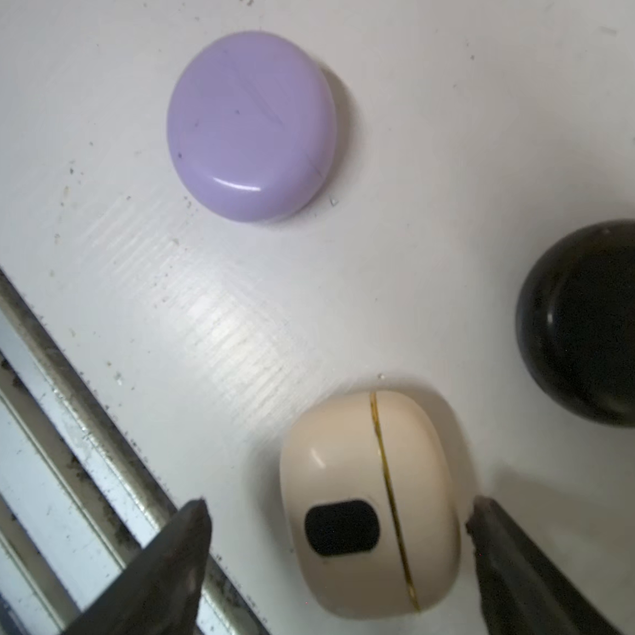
To retreat from the black charging case at pixel (629,321), should a gripper at the image's centre head right or left in the picture? Format: JSON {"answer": "left"}
Which way, right or left, should you tell someone standing in front of the camera and facing it to turn so the black charging case at pixel (629,321) is straight ahead? Format: JSON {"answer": "left"}
